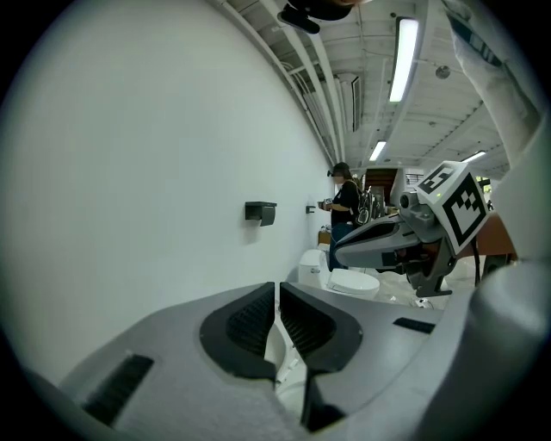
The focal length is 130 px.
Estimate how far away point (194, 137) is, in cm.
41.6
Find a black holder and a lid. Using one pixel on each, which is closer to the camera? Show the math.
Black holder: pixel (263, 212), depth ≈ 66.9 cm
Lid: pixel (343, 281), depth ≈ 98.7 cm
Comparison: 66.9 < 98.7
Closer: black holder
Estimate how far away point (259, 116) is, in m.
0.75
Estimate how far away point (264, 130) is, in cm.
81.6
